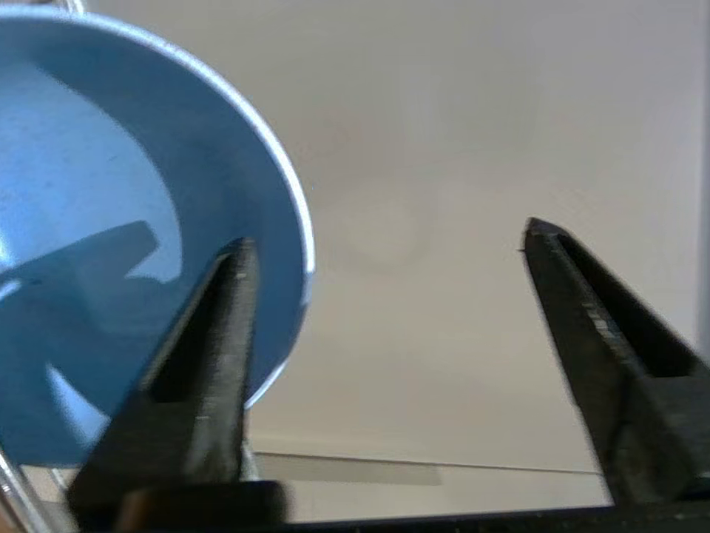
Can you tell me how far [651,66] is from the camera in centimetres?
19.1

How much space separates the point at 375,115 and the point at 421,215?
5.5 cm

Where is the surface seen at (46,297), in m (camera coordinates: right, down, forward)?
(-0.114, 0.012, 0.177)

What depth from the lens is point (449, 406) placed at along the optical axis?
0.30m

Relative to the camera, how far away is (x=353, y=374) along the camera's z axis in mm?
311

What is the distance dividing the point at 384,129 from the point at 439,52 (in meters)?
0.04

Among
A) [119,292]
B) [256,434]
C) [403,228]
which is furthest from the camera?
[256,434]

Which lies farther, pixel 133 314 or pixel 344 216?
pixel 344 216

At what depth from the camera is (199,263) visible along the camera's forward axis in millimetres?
183

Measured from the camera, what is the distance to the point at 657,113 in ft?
0.65

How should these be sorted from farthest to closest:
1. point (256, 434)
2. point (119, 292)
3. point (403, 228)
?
point (256, 434) > point (403, 228) > point (119, 292)

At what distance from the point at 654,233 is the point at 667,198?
0.02 metres

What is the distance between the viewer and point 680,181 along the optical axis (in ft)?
0.68

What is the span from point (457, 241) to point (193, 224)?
0.13m

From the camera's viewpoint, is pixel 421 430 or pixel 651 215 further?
pixel 421 430

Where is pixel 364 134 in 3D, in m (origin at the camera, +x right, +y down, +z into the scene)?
(0.003, -0.065, 0.241)

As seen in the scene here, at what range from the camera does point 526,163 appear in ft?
0.73

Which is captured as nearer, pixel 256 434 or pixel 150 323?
pixel 150 323

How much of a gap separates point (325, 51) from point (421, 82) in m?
0.05

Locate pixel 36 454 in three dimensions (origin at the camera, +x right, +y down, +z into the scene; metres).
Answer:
(-0.106, 0.062, 0.158)

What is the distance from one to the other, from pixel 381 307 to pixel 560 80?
148 millimetres

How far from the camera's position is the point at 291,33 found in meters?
0.23

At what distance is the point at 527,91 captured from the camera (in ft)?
0.69
